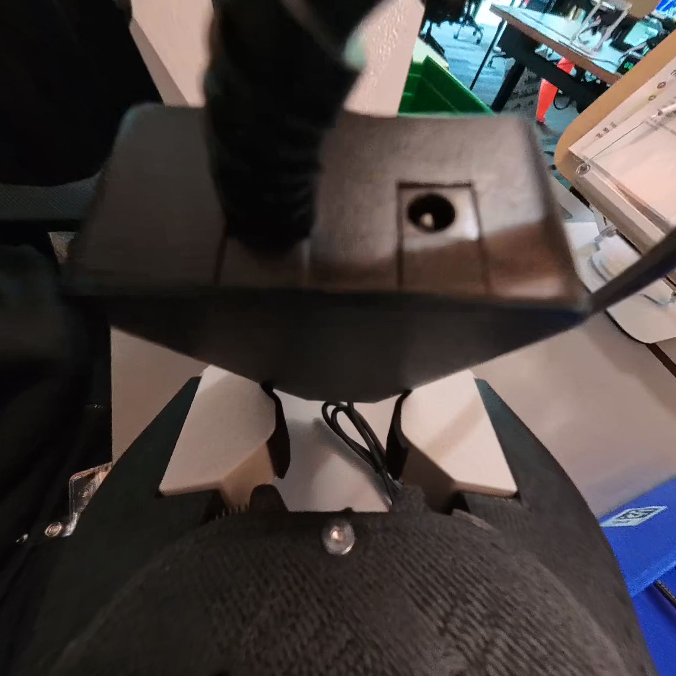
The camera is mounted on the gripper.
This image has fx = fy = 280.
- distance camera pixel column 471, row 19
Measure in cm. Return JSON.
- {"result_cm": 394.3}
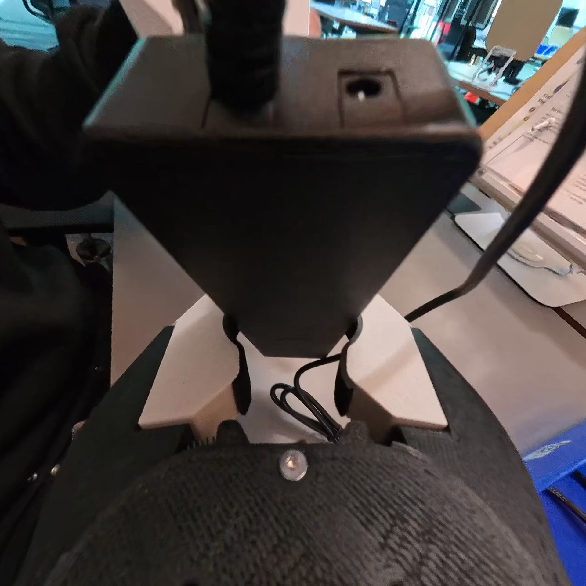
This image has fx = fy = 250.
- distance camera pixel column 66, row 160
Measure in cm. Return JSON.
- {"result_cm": 26.0}
